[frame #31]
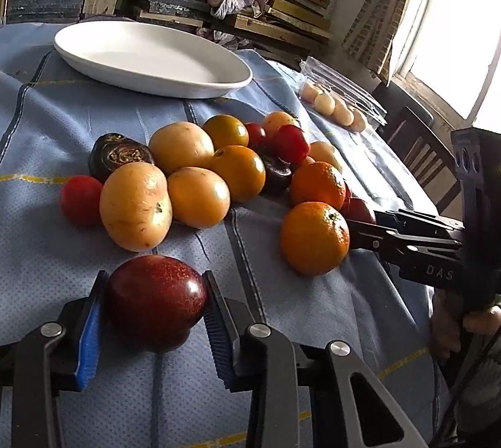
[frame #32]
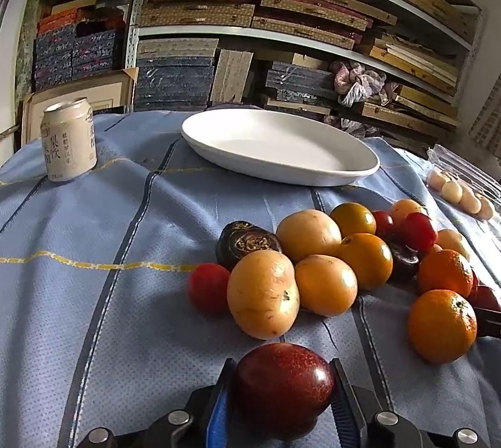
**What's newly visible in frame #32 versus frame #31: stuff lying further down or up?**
up

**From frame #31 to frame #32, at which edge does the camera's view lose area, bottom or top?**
bottom

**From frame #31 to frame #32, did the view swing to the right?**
no

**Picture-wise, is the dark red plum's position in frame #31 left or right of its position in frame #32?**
left

